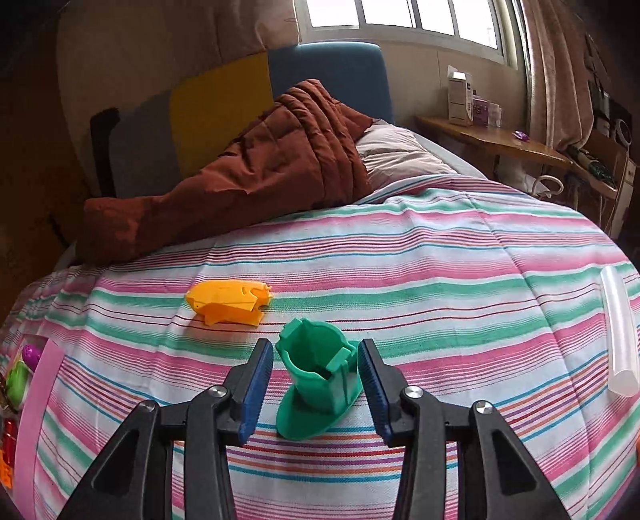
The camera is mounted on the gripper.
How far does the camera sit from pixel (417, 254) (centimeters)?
~20.9 cm.
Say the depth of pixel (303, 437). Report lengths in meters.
~0.116 m.
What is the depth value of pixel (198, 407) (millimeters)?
~64 mm.
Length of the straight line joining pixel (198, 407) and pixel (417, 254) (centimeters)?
~20.4 cm.
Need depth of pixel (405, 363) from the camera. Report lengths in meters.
~0.143 m.
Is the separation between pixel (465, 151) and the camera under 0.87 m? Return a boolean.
True
